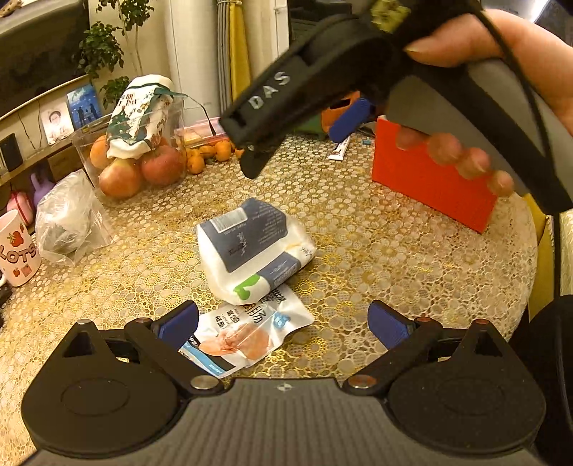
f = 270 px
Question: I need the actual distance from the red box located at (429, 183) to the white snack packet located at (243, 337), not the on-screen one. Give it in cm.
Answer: 32.5

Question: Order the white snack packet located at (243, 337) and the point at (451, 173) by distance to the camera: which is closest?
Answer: white snack packet located at (243, 337)

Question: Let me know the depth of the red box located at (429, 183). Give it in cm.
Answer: 34.5

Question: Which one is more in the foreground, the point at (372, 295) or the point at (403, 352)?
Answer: point at (403, 352)

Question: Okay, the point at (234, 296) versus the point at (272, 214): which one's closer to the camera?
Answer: point at (234, 296)

